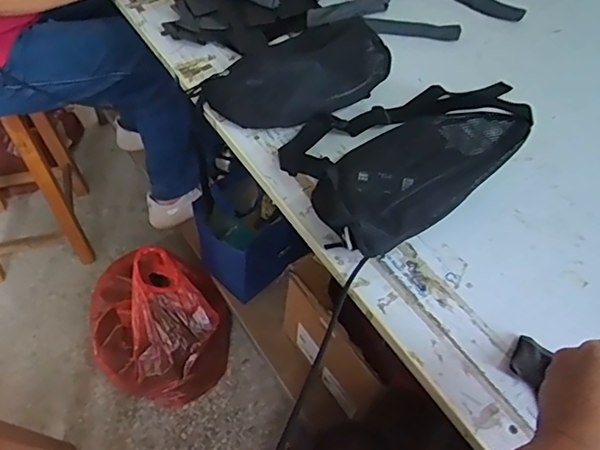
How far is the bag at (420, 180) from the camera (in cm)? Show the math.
Opposite edges: (312, 204), (511, 89)
True size ≈ 28.1 cm
Apparent size = √((511 − 312)² + (204 − 89)²) = 230 px
Focal length ≈ 520 px
Distance from the camera = focal length × true size ÷ apparent size = 520 × 28.1 ÷ 230 = 63.5 cm
